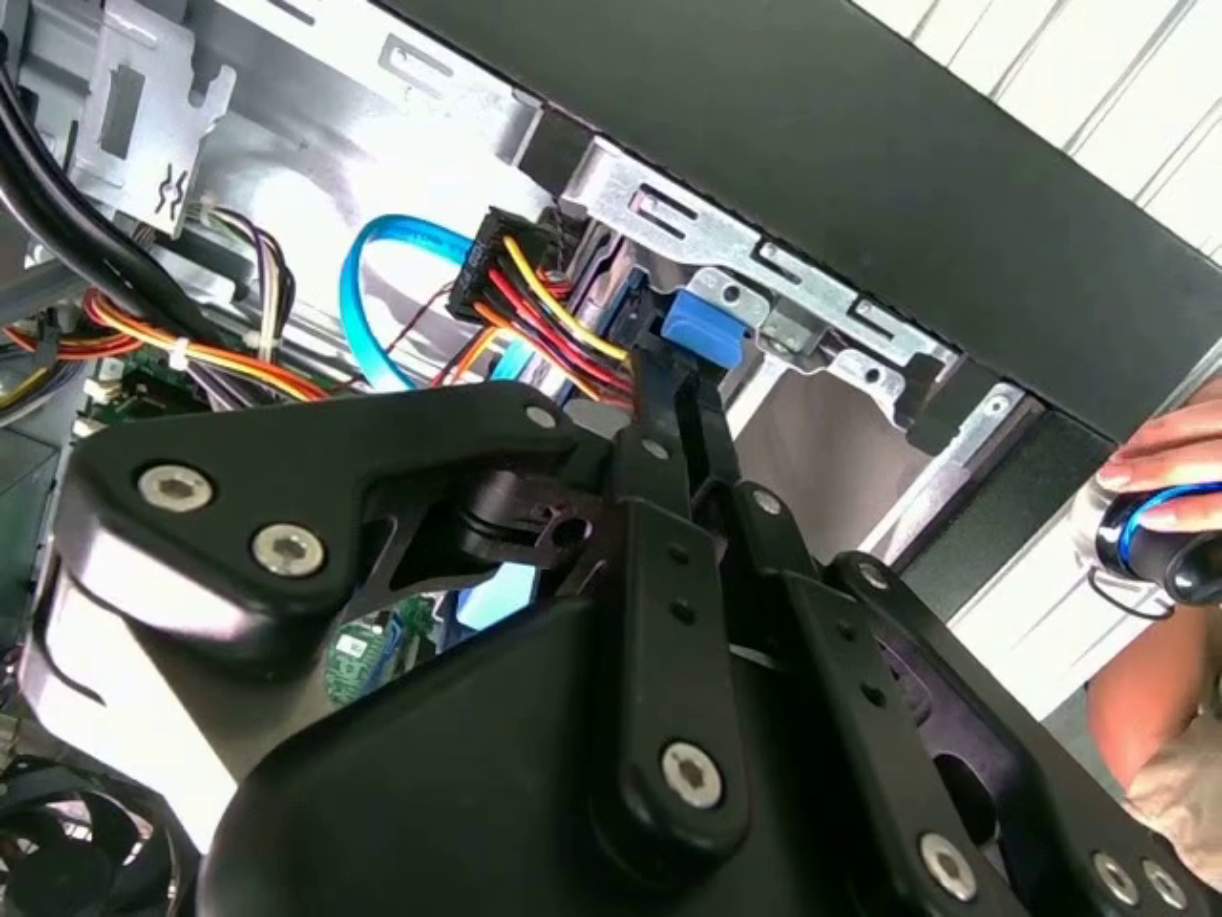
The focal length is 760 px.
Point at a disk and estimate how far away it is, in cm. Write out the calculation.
Position in the image: (703, 329)
Edge pixels: (666, 308), (741, 350)
Span in the image = sqrt((741 - 666)**2 + (350 - 308)**2) = 86 px
Actual span ~ 1.7 cm
Depth = focal length * actual span / span in the image = 760 * 1.7 / 86 = 15.0 cm
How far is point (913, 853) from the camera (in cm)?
6.5
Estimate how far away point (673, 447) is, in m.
0.129
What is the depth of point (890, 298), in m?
0.135
